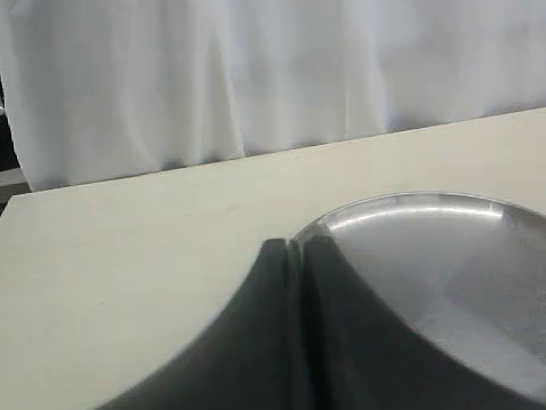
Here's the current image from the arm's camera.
Q1. In this picture, how far from the camera is the spot at x=246, y=80?
A1. approximately 658 millimetres

Q2. In terms of distance from the camera, does the spot at x=177, y=223 exceed the spot at x=476, y=334?
A2. yes

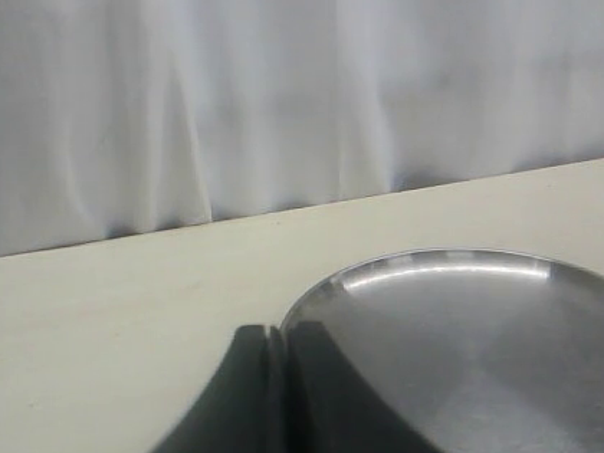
Q3. In this picture, how far from the camera is the spot at x=273, y=285?
A3. approximately 575 millimetres

Q4. In terms of distance from the camera, does the spot at x=227, y=95 exceed the spot at x=137, y=311?
A4. yes

